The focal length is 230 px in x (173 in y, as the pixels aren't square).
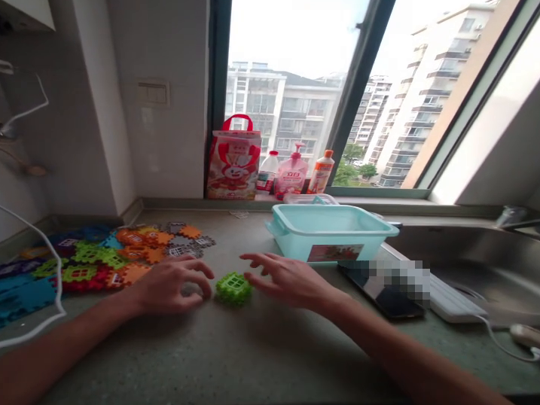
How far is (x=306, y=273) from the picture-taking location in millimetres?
369

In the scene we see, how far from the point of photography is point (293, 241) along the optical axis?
51.1 centimetres

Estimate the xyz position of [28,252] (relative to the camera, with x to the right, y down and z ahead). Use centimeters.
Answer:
(-52.1, 14.3, 41.8)

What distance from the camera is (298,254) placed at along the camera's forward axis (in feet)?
1.69

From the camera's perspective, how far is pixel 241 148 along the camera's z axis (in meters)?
0.69

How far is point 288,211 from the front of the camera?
0.60 m

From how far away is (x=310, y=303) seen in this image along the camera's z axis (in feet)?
1.11

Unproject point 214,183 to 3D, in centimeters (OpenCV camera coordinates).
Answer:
(-18.2, -8.3, 74.3)

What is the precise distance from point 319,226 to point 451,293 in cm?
27.4

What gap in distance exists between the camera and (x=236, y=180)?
737mm

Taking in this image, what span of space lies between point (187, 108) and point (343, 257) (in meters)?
1.07

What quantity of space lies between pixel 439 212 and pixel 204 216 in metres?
0.94

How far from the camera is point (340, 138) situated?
85.6cm

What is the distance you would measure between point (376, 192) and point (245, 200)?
2.035 ft

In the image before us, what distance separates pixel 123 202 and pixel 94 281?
0.31 m

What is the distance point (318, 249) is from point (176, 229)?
35.5 centimetres

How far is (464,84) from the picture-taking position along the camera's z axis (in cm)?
95.5

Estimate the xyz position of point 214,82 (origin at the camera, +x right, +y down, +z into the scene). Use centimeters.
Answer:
(-16.8, -47.5, 68.4)
